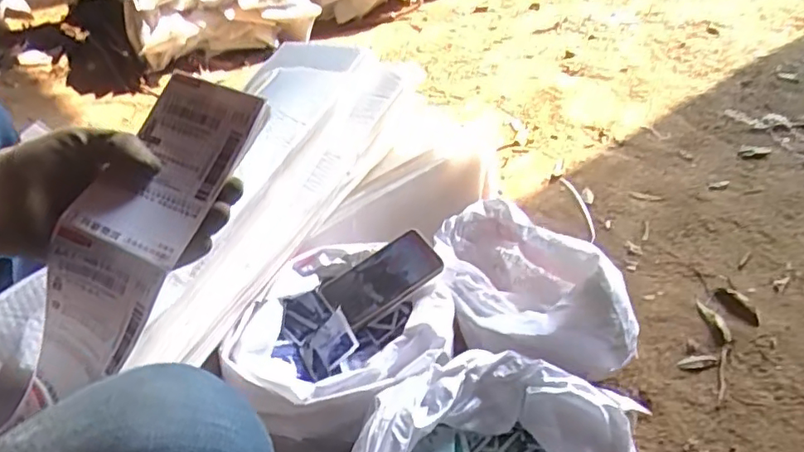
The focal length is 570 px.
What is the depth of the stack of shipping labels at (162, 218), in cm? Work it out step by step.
Edge pixels: (226, 87), (48, 397)
Physical span ~ 23.4 cm
Span in pixels = sqrt((226 - 48)**2 + (397 - 87)**2) = 357 px
Distance = focal length * physical span / span in pixels = 570 * 23.4 / 357 = 37.4 cm
